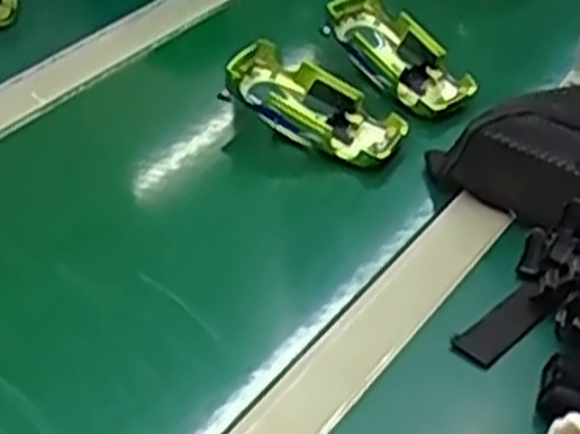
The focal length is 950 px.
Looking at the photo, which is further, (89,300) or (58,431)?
(89,300)

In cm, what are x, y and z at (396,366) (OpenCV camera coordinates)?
(5.8, 8.1, 51.4)

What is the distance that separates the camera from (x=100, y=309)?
21.91 inches

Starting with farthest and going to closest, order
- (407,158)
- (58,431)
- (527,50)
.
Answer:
1. (527,50)
2. (407,158)
3. (58,431)

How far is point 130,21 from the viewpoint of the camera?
83.2 centimetres

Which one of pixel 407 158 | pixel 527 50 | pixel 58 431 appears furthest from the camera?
pixel 527 50

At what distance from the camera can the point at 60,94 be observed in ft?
2.413

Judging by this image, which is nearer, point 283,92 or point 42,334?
point 42,334

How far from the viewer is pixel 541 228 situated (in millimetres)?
586

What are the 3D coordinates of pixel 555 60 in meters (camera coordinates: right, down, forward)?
(0.211, -0.125, 0.755)

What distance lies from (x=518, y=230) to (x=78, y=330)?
27.1cm

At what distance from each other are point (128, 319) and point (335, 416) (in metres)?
0.144

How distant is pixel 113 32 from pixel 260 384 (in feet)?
1.393

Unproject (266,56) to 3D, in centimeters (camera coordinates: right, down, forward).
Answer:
(-1.7, -11.9, 71.1)

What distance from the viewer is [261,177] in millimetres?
707

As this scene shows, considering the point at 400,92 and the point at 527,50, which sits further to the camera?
the point at 527,50

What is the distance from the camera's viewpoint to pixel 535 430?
0.479 meters

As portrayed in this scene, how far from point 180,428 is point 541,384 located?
0.620ft

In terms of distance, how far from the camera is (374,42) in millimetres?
775

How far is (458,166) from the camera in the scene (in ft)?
2.004

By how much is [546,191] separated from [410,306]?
121 millimetres

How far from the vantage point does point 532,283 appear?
55.6cm

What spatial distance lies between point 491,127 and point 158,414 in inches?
10.77
